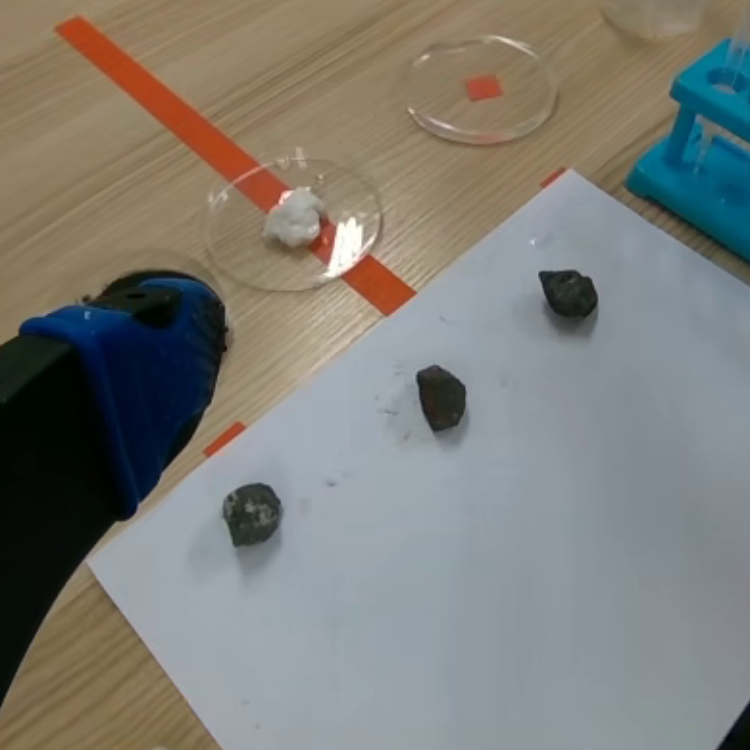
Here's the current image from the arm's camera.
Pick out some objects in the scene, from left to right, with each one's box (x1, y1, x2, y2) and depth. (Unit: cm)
1. clear petri dish: [206, 152, 383, 292], 38.1 cm
2. dark rock: [223, 483, 283, 546], 28.0 cm
3. white cotton ball: [263, 187, 323, 248], 37.3 cm
4. clear petri dish: [404, 35, 558, 146], 44.8 cm
5. dark rock: [415, 365, 467, 433], 31.3 cm
6. dark rock: [538, 269, 598, 317], 34.3 cm

